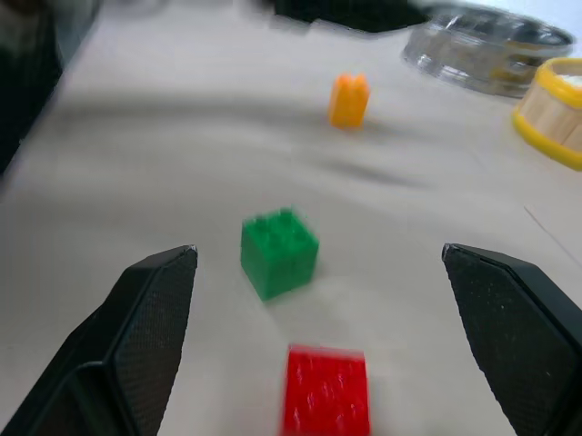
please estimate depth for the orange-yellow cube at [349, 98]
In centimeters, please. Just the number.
32.7

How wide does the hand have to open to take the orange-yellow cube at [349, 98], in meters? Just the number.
0.035

